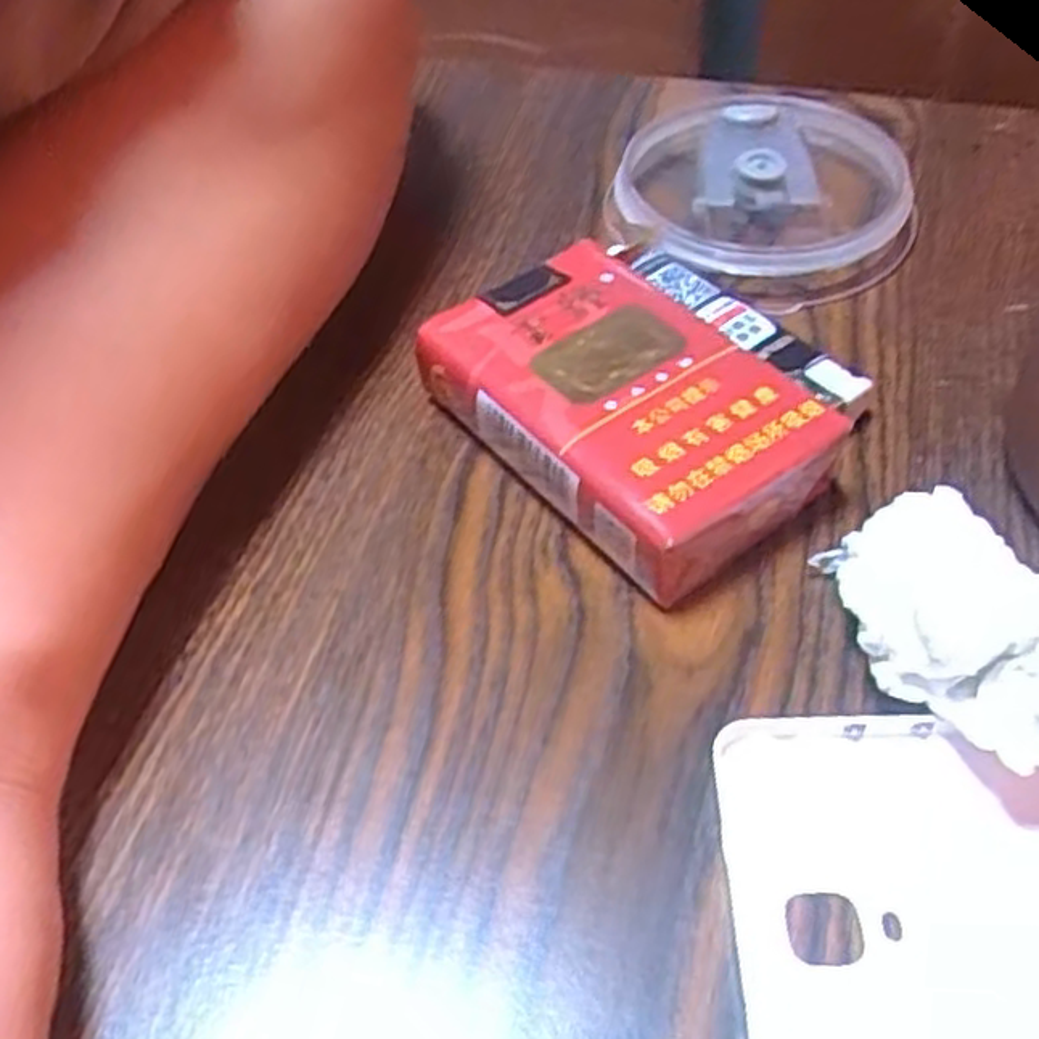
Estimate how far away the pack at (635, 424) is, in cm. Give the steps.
Edges: (502, 283), (774, 531)
Physical size ≈ 8.2 cm
Apparent size = sqrt((774 - 502)^2 + (531 - 283)^2) = 368 px
Focal length ≈ 1100 px
Distance = focal length * physical size / apparent size = 1100 * 8.2 / 368 = 24.5 cm
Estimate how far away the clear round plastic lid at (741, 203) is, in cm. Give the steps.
Edges: (602, 207), (916, 207)
Physical size ≈ 8.8 cm
Apparent size = 916 - 602 = 314 px
Distance = focal length * physical size / apparent size = 1100 * 8.8 / 314 = 30.8 cm
